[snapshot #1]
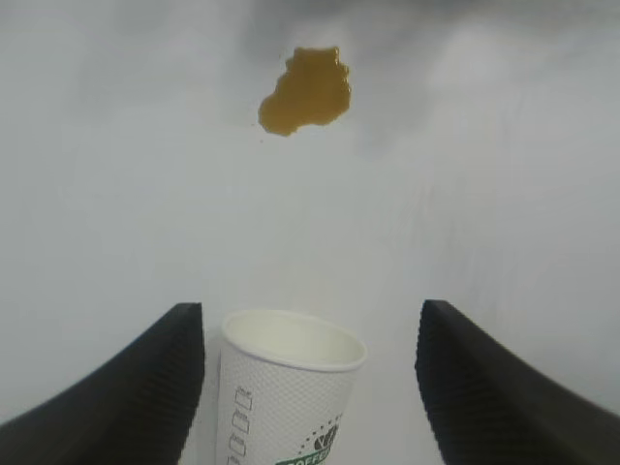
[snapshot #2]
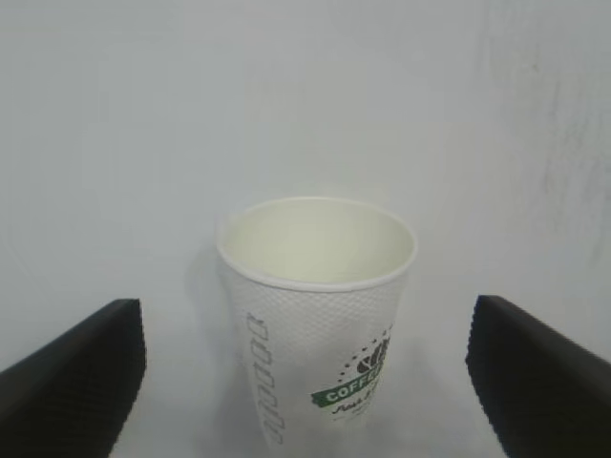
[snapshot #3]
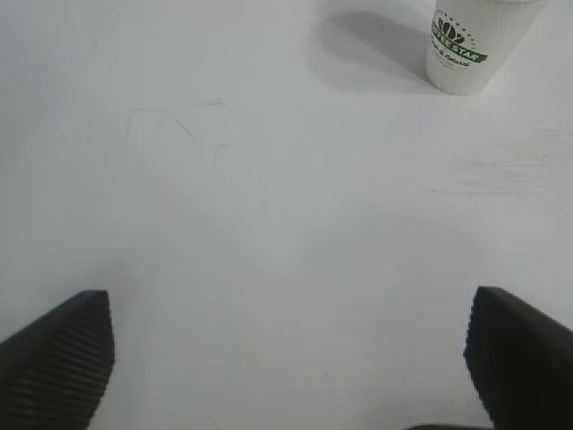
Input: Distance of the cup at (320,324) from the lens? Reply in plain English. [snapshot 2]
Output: It's 19.3 centimeters away.
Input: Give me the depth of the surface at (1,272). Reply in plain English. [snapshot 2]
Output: Its depth is about 32.9 centimeters.
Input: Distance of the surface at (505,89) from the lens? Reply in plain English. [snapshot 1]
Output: About 34.0 centimeters from the camera.
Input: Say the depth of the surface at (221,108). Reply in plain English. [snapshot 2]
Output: I'd estimate 26.4 centimeters.
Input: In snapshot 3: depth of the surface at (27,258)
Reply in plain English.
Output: It's 37.0 centimeters away.
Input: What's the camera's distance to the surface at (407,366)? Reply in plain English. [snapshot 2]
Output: Estimated at 29.4 centimeters.
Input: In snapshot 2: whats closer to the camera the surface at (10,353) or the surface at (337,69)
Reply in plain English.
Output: Closer: the surface at (337,69)
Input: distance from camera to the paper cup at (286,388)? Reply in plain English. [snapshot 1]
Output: Maybe 26.3 centimeters.
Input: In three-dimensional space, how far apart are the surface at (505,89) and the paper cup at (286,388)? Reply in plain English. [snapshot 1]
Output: roughly 24.1 centimeters
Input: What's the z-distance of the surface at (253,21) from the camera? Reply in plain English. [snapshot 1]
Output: Roughly 34.6 centimeters.
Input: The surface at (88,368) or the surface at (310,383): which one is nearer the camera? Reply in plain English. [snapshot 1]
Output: The surface at (310,383) is closest.
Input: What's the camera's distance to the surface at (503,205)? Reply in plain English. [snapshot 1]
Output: I'd say 34.3 centimeters.
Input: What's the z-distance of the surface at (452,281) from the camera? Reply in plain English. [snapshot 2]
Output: It's about 27.2 centimeters away.
